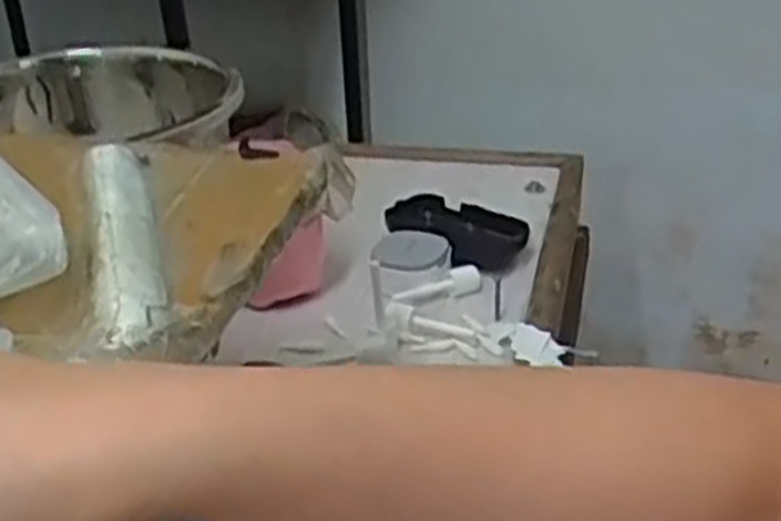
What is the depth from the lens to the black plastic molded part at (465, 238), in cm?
74.0
